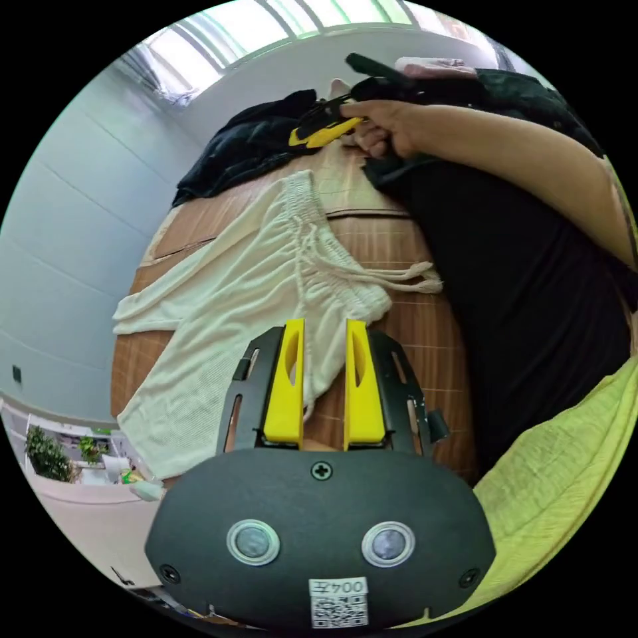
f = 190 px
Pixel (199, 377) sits 15.7 inches from the camera.
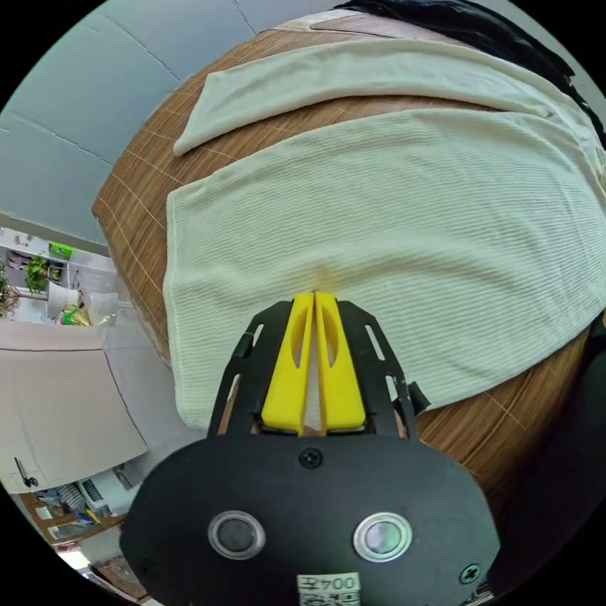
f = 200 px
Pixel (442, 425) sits 6.6 inches from the camera.
